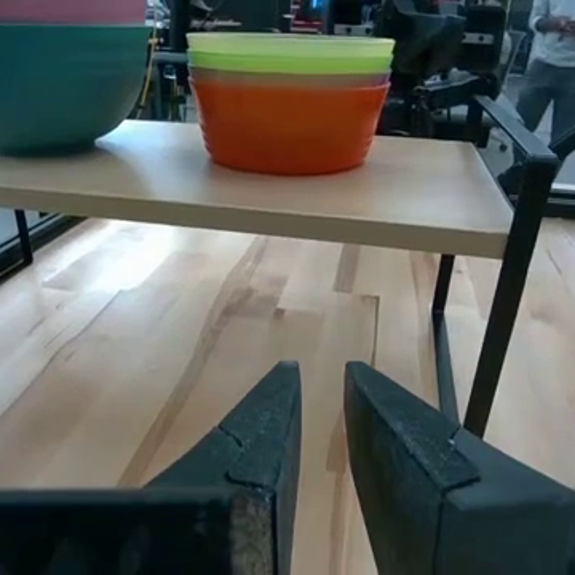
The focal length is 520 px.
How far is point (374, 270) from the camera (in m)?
0.517
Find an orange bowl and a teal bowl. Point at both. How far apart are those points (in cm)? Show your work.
Orange bowl: at (280, 130), depth ≈ 26.3 cm
Teal bowl: at (27, 87), depth ≈ 27.0 cm
Gap in the image plane ≈ 13.5 cm
Depth gap = 27.0 - 26.3 = 0.7 cm
Distance = √(gap in the image plane² + depth gap²) = √(13.5² + 0.7²) = 13.5 cm
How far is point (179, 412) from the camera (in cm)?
32.8
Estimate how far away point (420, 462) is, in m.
0.065
